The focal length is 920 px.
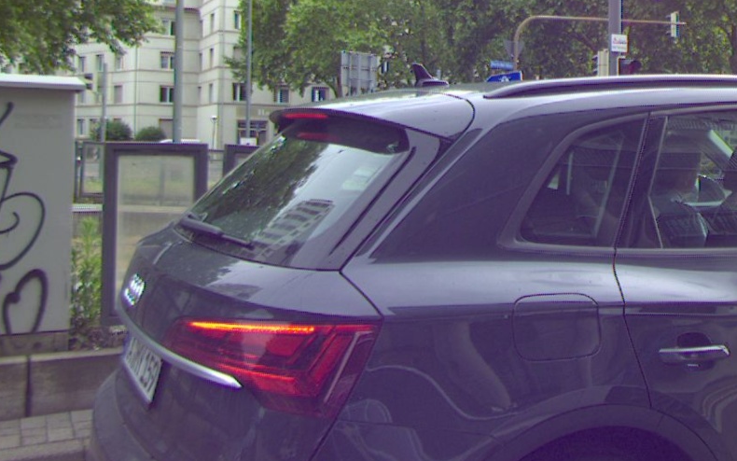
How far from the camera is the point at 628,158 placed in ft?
7.51

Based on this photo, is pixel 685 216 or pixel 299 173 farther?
pixel 685 216

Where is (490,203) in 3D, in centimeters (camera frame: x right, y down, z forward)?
(30, -6, 221)

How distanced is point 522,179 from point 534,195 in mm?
258

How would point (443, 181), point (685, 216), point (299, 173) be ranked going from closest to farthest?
point (443, 181), point (299, 173), point (685, 216)

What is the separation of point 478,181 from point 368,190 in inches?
10.5

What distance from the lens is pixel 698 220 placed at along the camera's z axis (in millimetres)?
3351

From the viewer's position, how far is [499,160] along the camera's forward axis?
225cm

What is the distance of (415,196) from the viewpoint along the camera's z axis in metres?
2.19

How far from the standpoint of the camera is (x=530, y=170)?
7.25 ft

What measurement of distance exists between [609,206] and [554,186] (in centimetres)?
17

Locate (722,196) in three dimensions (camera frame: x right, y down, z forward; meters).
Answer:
(1.20, -0.10, 2.99)

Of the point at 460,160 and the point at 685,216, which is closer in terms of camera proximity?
the point at 460,160

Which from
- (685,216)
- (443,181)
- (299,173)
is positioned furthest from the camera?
(685,216)

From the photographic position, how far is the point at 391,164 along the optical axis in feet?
7.23

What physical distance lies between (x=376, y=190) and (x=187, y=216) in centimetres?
60

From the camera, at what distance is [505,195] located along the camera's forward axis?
221cm

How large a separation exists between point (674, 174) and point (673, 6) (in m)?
35.6

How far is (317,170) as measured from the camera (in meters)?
3.19

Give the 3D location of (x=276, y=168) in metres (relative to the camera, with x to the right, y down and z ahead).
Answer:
(-0.29, -0.20, 3.11)

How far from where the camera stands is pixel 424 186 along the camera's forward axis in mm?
2145

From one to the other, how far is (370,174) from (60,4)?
3338 cm
